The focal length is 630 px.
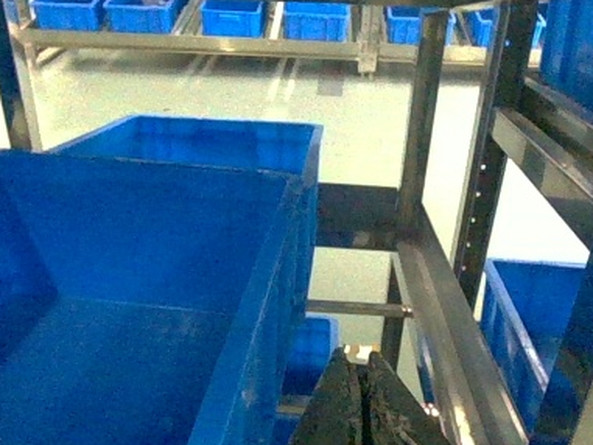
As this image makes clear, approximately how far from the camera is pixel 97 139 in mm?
881

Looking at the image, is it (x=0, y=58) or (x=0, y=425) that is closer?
(x=0, y=425)

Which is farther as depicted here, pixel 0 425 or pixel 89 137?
pixel 89 137

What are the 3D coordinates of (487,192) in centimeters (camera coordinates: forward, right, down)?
(99.0, 30.3, -4.8)

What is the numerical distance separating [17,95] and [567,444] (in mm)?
977

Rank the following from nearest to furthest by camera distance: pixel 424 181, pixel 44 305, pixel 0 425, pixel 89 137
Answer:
pixel 0 425, pixel 44 305, pixel 89 137, pixel 424 181

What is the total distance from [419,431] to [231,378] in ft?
0.78

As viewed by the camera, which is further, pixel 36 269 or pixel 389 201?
pixel 389 201

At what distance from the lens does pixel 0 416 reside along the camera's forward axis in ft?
1.65

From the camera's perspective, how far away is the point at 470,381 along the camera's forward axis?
59.4 cm

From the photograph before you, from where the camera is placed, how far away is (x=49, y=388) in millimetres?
538

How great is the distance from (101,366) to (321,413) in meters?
0.53

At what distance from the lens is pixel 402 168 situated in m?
1.02

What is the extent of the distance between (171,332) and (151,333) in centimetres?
2.0

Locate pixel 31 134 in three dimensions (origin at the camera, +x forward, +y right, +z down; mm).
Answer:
(1052, -447, -148)

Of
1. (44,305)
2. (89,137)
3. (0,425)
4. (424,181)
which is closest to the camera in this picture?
(0,425)

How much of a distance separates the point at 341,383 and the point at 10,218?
0.62 meters

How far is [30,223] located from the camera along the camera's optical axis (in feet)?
2.09

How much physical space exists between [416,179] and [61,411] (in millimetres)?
671

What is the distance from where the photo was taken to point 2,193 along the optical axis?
0.62 m

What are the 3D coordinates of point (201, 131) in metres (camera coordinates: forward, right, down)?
(1.047, -0.160, -0.152)

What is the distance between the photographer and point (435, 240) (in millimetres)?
868

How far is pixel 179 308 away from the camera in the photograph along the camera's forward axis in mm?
656
